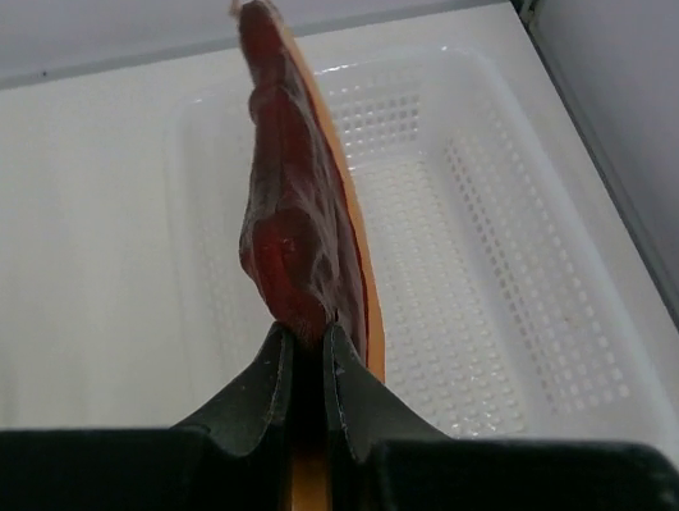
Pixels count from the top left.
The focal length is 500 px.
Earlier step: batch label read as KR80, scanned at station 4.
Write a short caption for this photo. Gripper holding a dark red wrapped item
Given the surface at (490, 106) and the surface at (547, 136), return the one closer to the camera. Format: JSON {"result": "surface at (490, 106)"}
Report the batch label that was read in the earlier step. KR80
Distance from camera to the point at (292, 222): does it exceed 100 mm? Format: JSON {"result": true}
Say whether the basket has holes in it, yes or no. Yes
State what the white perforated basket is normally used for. It is normally used for holding or carrying items.
